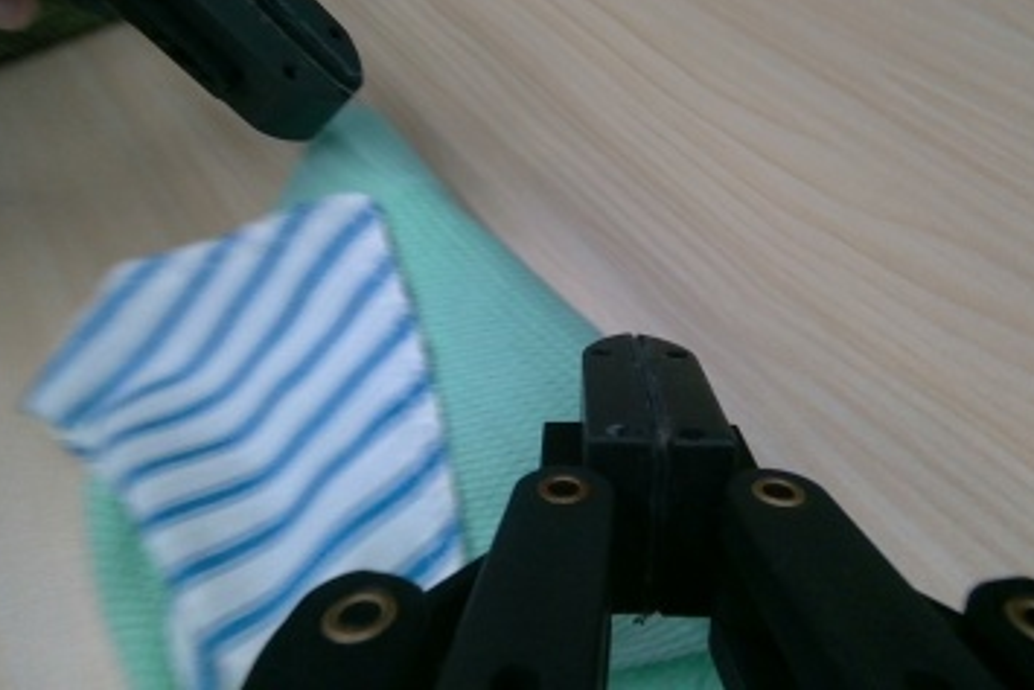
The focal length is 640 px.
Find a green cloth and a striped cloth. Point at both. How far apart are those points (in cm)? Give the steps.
Green cloth: pixel (508, 336), depth ≈ 17.6 cm
Striped cloth: pixel (234, 391), depth ≈ 17.5 cm
Difference across the image ≈ 7.8 cm
Depth difference = 17.6 − 17.5 = 0.1 cm
Distance = √(difference across the image² + depth difference²) = √(7.8² + 0.1²) = 7.8 cm
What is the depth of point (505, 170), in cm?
21.6
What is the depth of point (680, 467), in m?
0.07
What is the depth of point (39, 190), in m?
0.22
